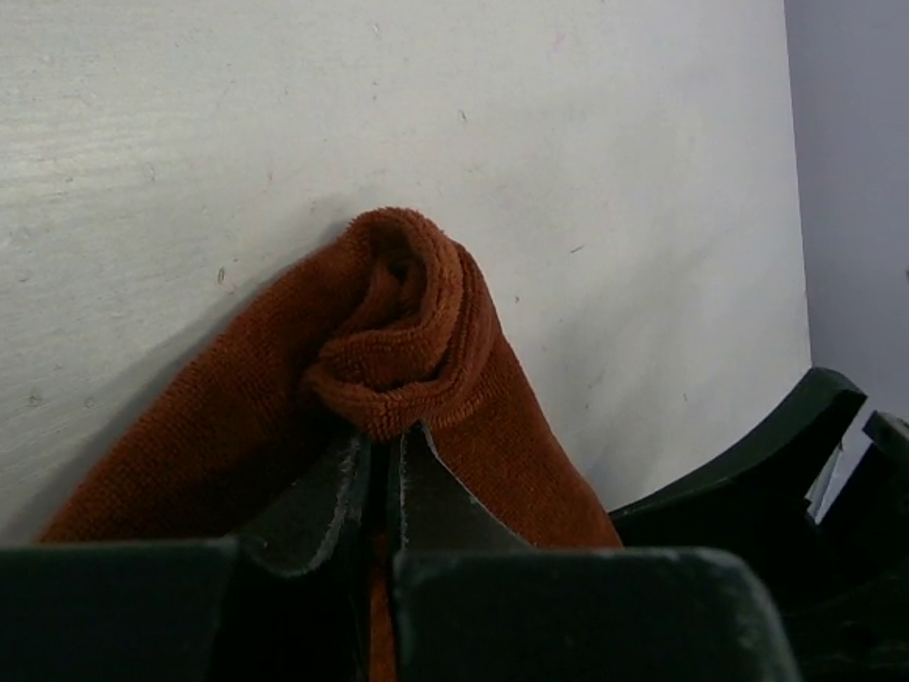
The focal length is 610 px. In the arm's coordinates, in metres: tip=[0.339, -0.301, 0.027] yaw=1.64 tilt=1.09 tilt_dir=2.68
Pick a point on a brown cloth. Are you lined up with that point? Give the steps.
Brown cloth: at (377, 332)
Spot straight below the gripper: (391, 415)
Gap right in the picture ≈ -0.013 m
Gap up in the picture ≈ 0.020 m
Picture right, in the arm's axes = (cos(yaw), sin(yaw)) = (cos(1.64), sin(1.64)) = (-0.069, 0.998)
Picture up, in the arm's axes = (-sin(yaw), cos(yaw)) = (-0.998, -0.069)
Move = gap right * picture right + gap up * picture up = -0.013 * (-0.069, 0.998) + 0.020 * (-0.998, -0.069) = (-0.019, -0.014) m
Goal = tip + move = (0.339, -0.301) + (-0.019, -0.014) = (0.320, -0.315) m
Distance to move = sqrt((-0.019)^2 + (-0.014)^2) = 0.024 m
Lined up (within 0.02 m)? 0.024 >= 0.02, so no
